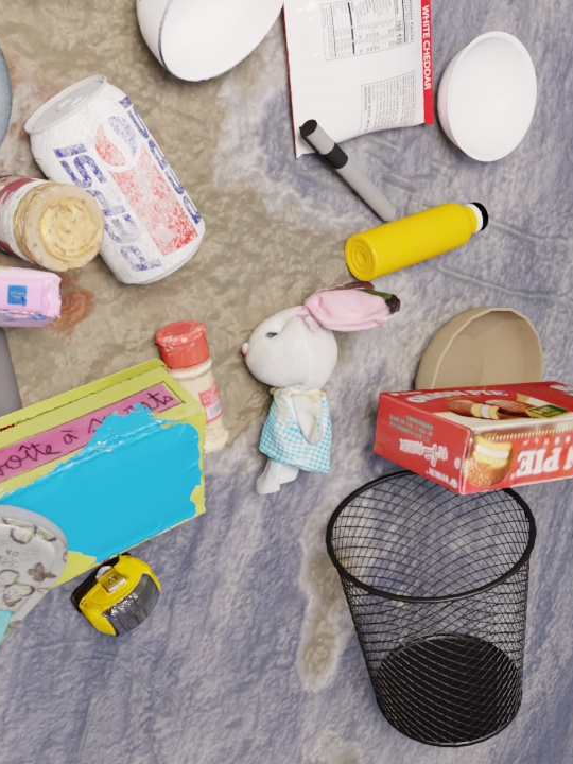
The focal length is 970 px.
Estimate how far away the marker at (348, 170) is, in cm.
82.7
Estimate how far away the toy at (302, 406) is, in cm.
83.4
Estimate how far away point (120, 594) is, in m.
0.775
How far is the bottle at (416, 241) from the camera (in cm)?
88.2
